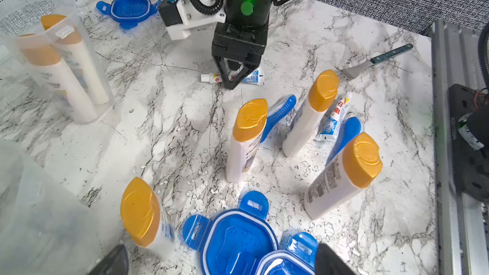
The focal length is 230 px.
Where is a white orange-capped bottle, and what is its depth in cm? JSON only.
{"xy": [251, 117], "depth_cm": 19.9}
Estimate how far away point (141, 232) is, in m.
0.15
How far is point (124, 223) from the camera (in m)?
0.15
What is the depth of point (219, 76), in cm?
37.3
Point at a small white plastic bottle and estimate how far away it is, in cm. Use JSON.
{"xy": [321, 95], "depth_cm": 21.8}
